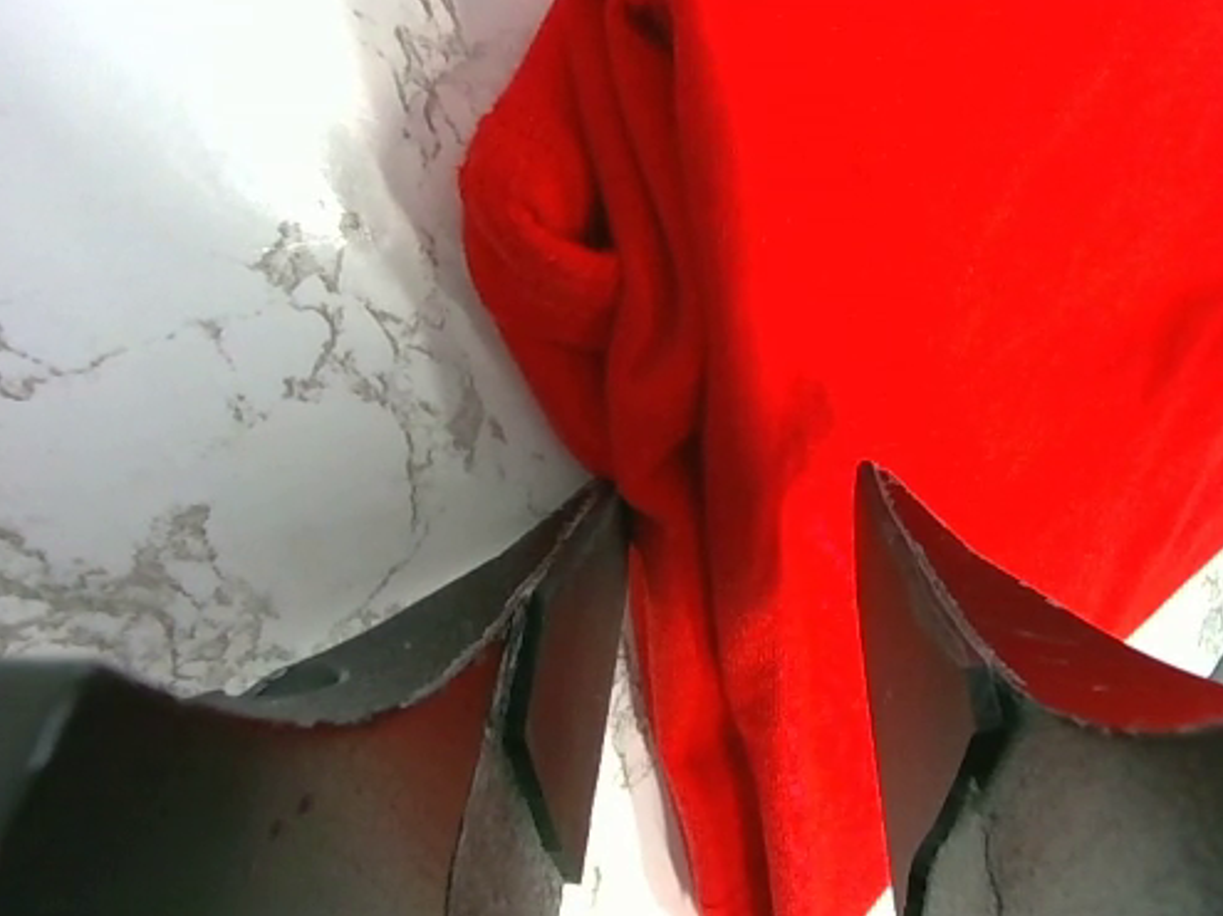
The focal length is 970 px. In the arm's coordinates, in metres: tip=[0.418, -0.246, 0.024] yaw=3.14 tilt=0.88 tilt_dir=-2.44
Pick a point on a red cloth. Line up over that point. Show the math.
Red cloth: at (966, 177)
Spot straight below the gripper: (730, 487)
Offset right in the picture: about 0.042 m
Offset up in the picture: about 0.043 m
Picture right, in the arm's axes = (cos(yaw), sin(yaw)) = (cos(3.14), sin(3.14)) = (-1.000, 0.002)
Picture up, in the arm's axes = (-sin(yaw), cos(yaw)) = (-0.002, -1.000)
Move = offset right * picture right + offset up * picture up = 0.042 * (-1.000, 0.002) + 0.043 * (-0.002, -1.000) = (-0.042, -0.043) m
Target = tip + move = (0.418, -0.246) + (-0.042, -0.043) = (0.376, -0.289) m
Distance to move = sqrt((-0.042)^2 + (-0.043)^2) = 0.060 m
Lined up to begin with (within 0.02 m)? 0.060 >= 0.02, so no
